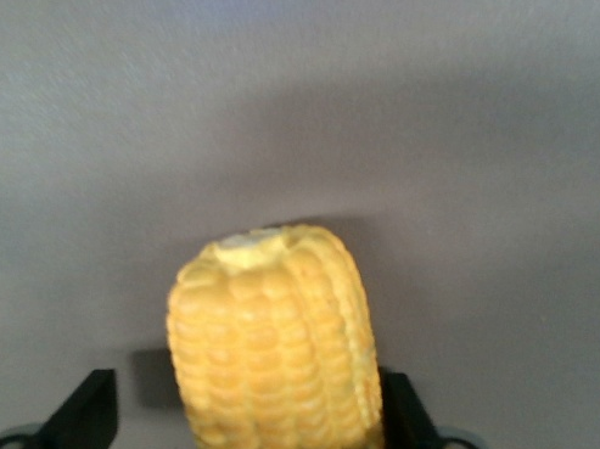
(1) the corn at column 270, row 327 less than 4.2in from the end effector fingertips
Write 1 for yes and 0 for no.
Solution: 1
